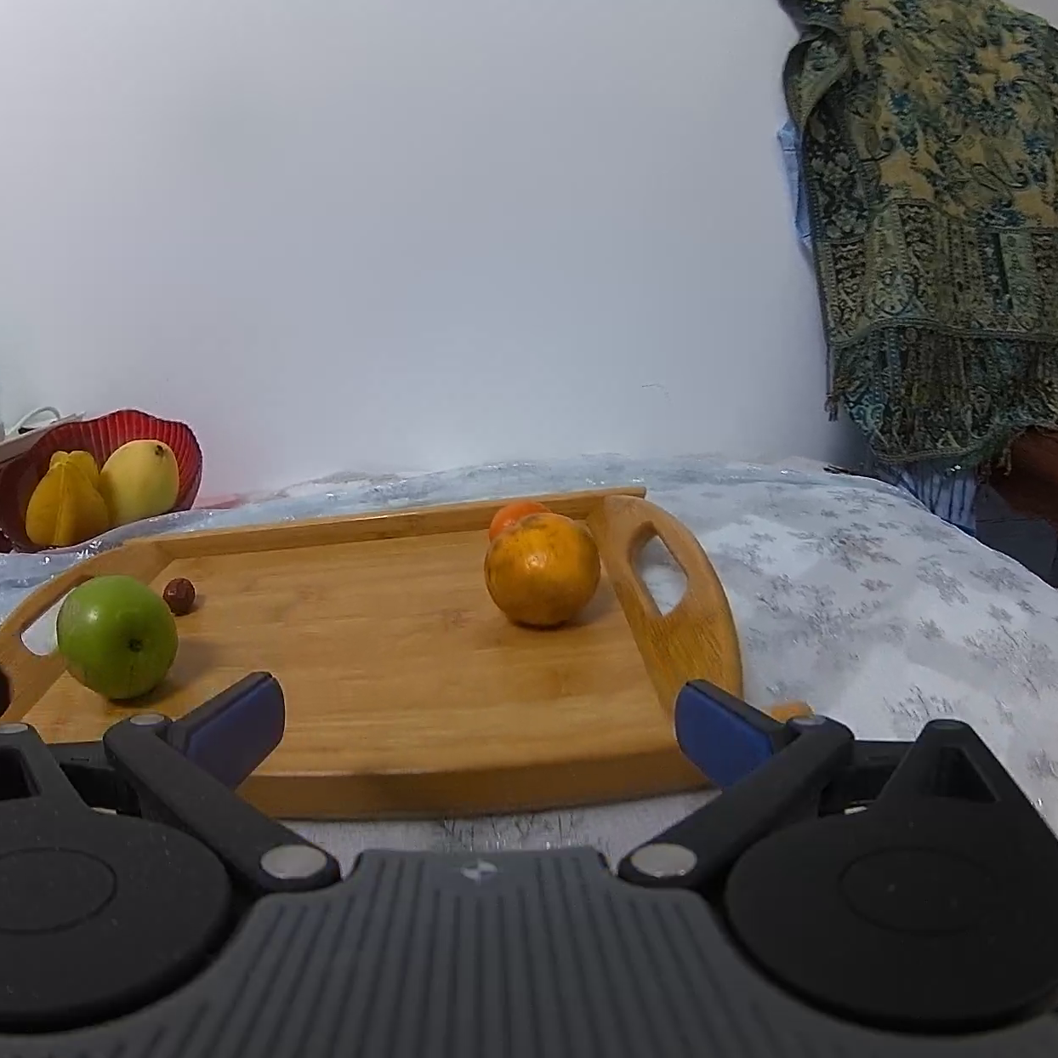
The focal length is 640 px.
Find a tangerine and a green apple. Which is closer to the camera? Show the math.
Tangerine: at (543, 570), depth ≈ 26.9 cm
Green apple: at (113, 628), depth ≈ 23.8 cm
Comparison: 23.8 < 26.9
Answer: green apple
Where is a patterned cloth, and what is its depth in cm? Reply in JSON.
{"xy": [958, 155], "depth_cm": 48.3}
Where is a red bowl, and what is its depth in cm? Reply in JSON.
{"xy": [104, 435], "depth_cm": 60.0}
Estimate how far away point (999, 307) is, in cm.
51.2
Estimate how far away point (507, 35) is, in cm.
55.8
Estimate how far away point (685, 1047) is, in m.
0.033
